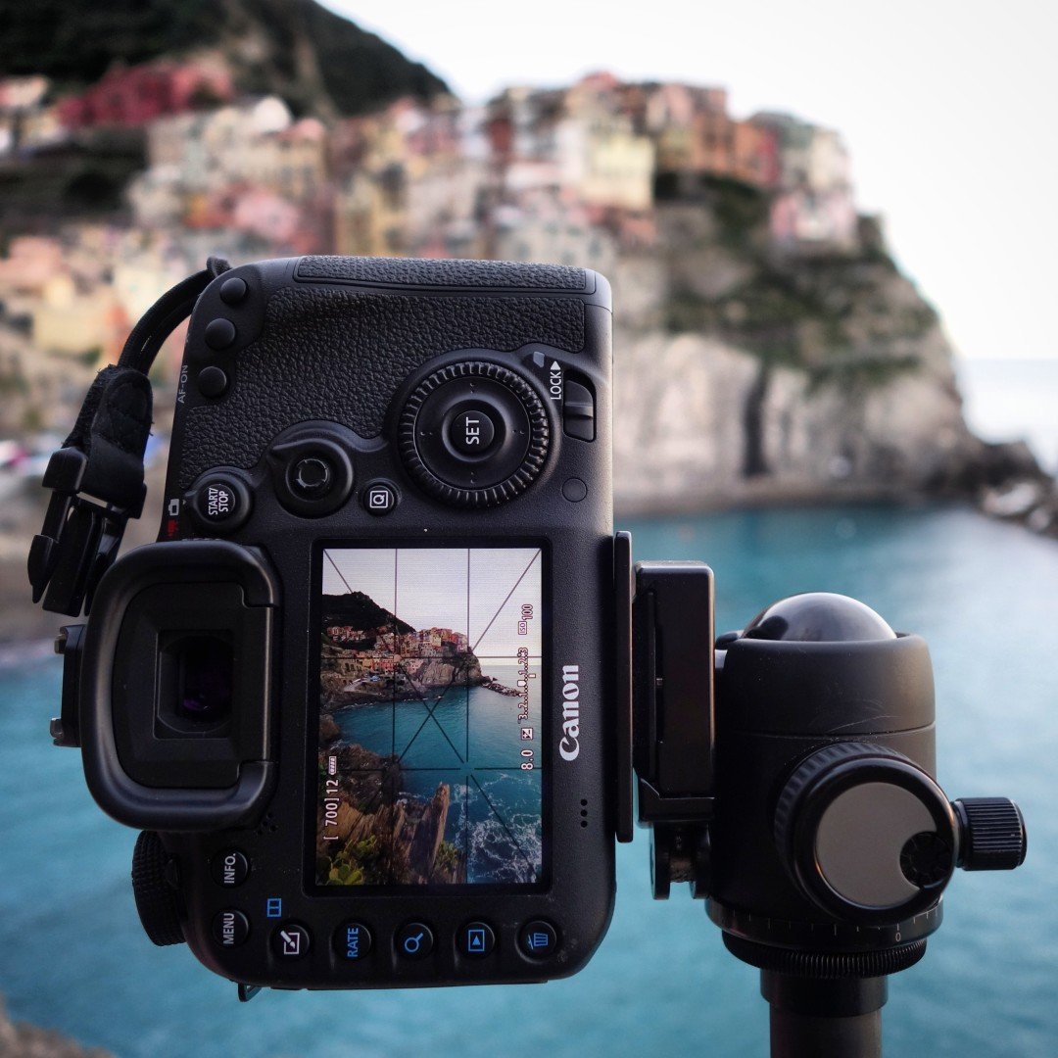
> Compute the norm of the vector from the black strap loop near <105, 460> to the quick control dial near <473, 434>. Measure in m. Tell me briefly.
It comes to 0.076 m.
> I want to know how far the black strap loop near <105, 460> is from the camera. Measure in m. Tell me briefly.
0.318 m or so.
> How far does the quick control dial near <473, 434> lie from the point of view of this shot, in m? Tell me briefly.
The depth is 0.311 m.
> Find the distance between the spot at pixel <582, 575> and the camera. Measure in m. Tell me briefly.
0.313 m.
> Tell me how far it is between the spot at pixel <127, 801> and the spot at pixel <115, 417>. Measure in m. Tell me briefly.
About 0.080 m.
